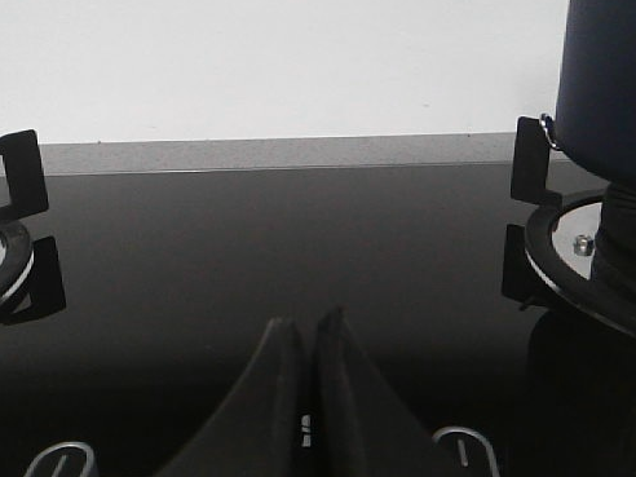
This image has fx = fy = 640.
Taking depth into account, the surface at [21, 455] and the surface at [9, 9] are 0.402 m apart.
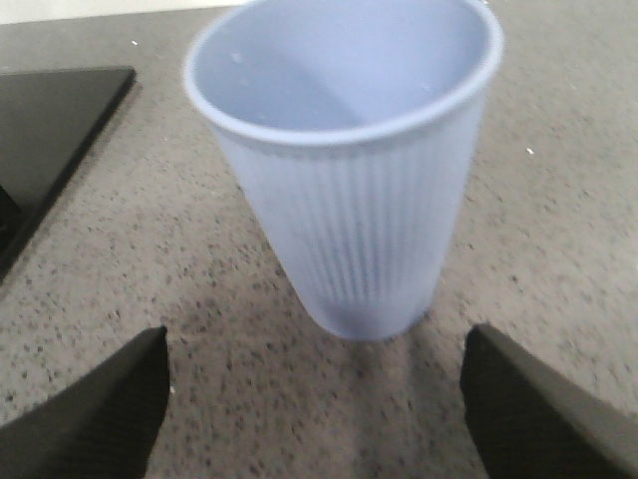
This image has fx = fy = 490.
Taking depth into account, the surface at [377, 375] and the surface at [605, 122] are 0.186 m apart.
